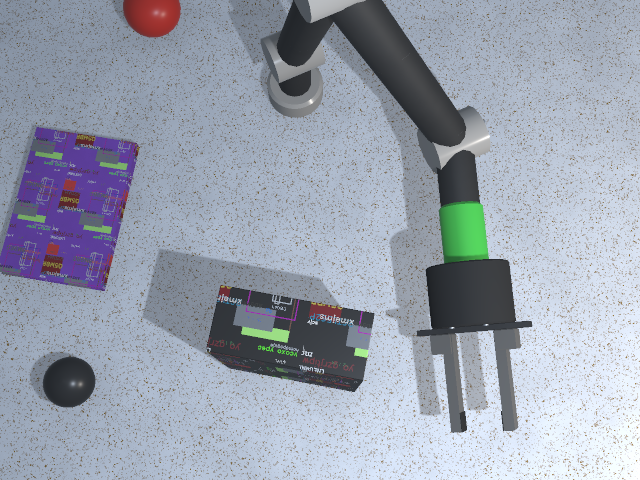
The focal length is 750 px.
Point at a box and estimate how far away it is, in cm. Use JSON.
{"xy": [290, 338], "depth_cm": 70.6}
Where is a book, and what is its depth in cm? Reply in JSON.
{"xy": [69, 209], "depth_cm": 91.9}
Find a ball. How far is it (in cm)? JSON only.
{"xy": [69, 382], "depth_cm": 82.8}
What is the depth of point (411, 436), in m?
0.867
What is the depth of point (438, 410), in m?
0.875
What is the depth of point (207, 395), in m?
0.879
